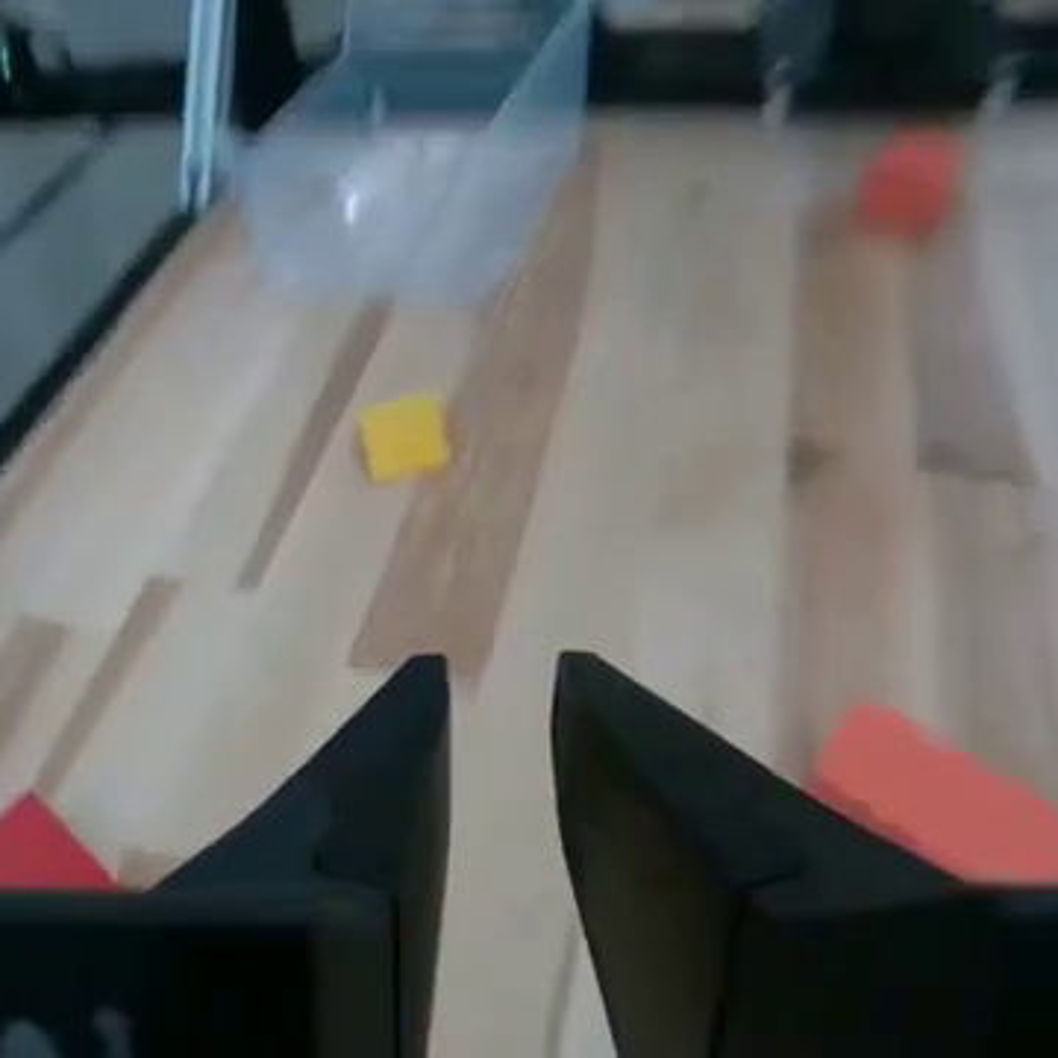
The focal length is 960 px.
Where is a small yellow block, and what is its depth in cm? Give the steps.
Pixel: (404, 424)
Edge pixels: (366, 446), (446, 428)
Span in the image = √((446 − 366)² + (446 − 428)²) = 82 px
Real span ≈ 3.3 cm
Distance = focal length × real span / span in the image = 960 × 3.3 / 82 = 38.6 cm
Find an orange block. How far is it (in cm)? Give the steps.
Pixel: (906, 189)
Edge pixels: (902, 235), (919, 131)
Span in the image = √((919 − 902)² + (235 − 131)²) = 105 px
Real span ≈ 4.7 cm
Distance = focal length × real span / span in the image = 960 × 4.7 / 105 = 43.0 cm
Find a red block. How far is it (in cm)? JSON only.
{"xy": [24, 853], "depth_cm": 27.1}
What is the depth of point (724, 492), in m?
0.343
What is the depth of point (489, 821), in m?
0.272
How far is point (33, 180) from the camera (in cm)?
264.3
